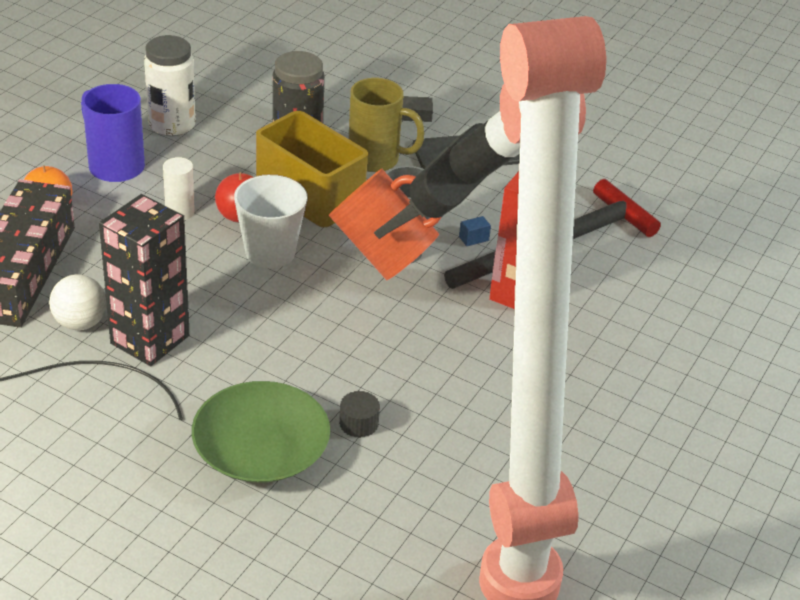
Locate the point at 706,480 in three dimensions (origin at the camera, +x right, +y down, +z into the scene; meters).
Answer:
(0.344, 0.202, 1.617)

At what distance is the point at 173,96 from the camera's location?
200.3 cm

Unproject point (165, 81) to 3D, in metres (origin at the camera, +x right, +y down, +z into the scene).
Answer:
(-0.323, -0.301, 1.986)

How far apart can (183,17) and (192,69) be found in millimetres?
328

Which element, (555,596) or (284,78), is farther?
(284,78)

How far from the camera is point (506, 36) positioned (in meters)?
1.195

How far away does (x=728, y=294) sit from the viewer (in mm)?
1865

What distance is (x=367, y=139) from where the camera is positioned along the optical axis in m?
1.984

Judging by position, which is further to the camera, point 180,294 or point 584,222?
point 584,222

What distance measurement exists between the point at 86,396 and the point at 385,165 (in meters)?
0.579

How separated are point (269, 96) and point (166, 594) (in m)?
0.917

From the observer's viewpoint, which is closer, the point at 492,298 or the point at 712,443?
the point at 712,443

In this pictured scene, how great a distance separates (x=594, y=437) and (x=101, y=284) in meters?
0.640

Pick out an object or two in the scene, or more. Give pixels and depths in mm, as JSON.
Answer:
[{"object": "box", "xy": [145, 278], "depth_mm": 1609}, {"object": "block", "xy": [419, 106], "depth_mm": 2114}]

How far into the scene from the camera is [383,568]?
1.495 metres

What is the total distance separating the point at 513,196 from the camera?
1.712m

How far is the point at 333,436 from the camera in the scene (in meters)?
1.632

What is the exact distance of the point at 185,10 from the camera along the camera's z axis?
2318 mm
